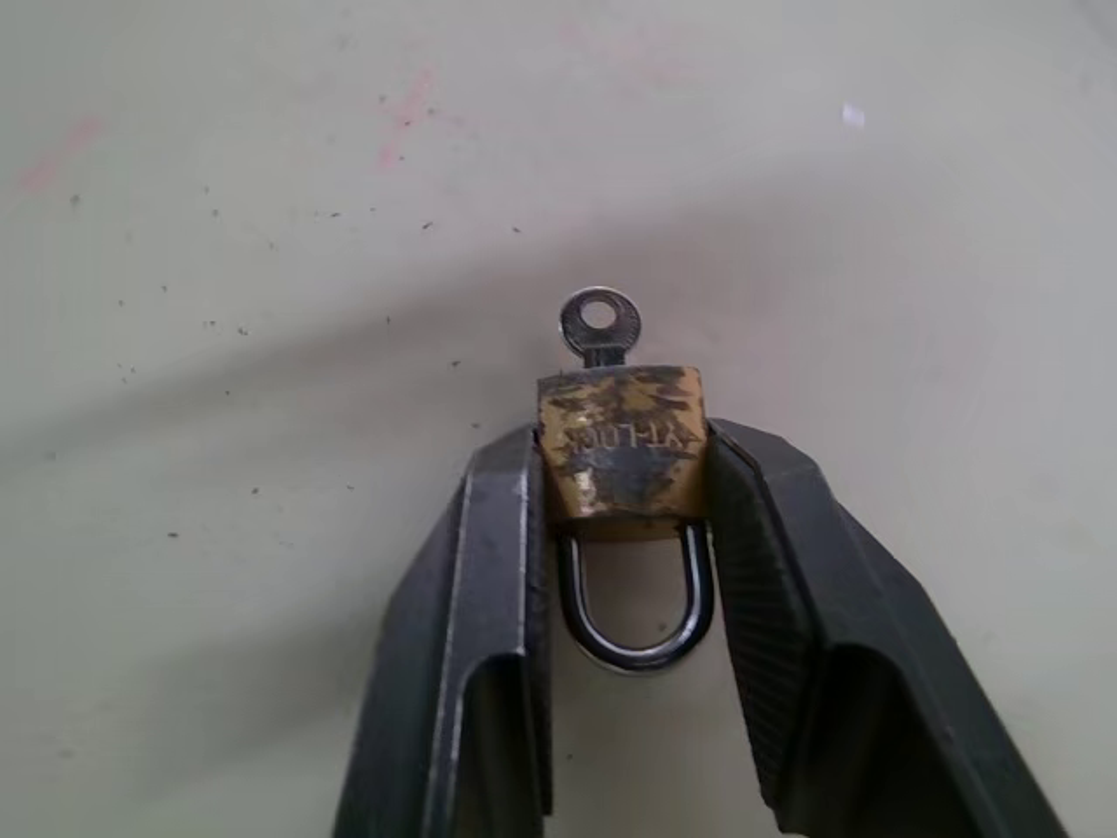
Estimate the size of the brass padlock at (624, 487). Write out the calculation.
Real span ≈ 5.4 cm
Edge pixels: (616, 292), (632, 671)
Apparent span = √((632 − 616)² + (671 − 292)²) = 379 px
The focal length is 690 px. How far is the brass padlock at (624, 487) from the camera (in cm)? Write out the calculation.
Distance = focal length × real span ÷ apparent span = 690 × 5.4 ÷ 379 = 9.8 cm
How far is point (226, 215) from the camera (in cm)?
12.3
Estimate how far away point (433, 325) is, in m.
0.119
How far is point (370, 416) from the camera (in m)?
0.110
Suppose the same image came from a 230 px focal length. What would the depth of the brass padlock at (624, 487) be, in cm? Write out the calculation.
Distance = focal length × real span ÷ apparent span = 230 × 5.4 ÷ 379 = 3.3 cm
